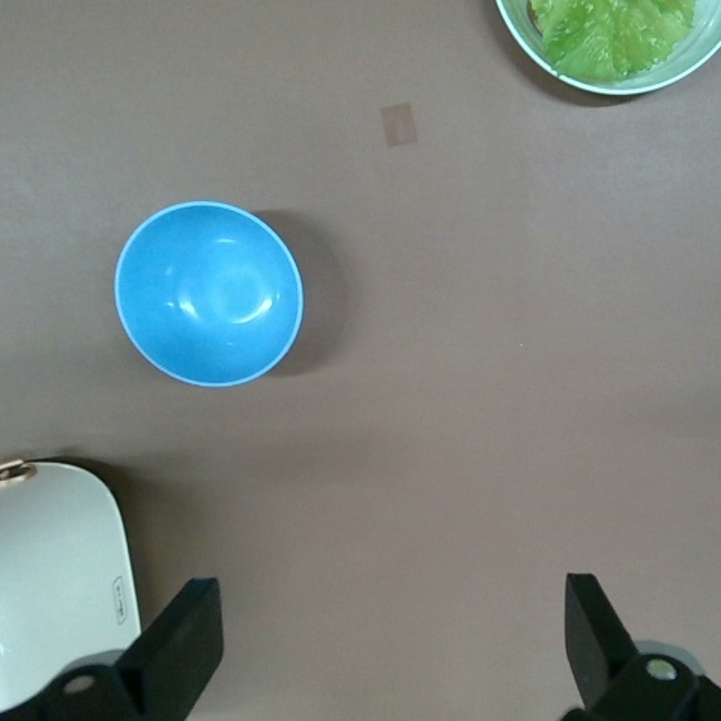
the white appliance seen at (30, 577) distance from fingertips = 368 mm
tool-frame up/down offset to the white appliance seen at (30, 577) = 104 mm down
